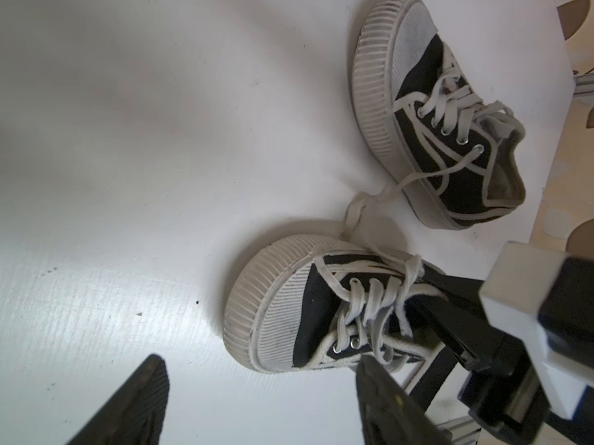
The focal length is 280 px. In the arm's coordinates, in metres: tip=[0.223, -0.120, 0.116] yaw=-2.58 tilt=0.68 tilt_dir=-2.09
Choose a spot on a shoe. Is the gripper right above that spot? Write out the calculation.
Shoe: pixel (443, 140)
Spot straight below the gripper: (169, 273)
Error right in the picture ≈ 0.221 m
Error up in the picture ≈ 0.082 m
Picture right, in the arm's axes = (cos(yaw), sin(yaw)) = (cos(-2.58), sin(-2.58)) = (-0.846, -0.533)
Picture up, in the arm's axes = (-sin(yaw), cos(yaw)) = (0.533, -0.846)
Move = error right × picture right + error up × picture up = 0.221 × (-0.846, -0.533) + 0.082 × (0.533, -0.846) = (-0.143, -0.187) m
New position = tip + move = (0.223, -0.120) + (-0.143, -0.187) = (0.080, -0.307) m
Length of the move = √((-0.143)² + (-0.187)²) = 0.235 m
Lined up (within 0.02 m)? 0.235 ≥ 0.02, so no
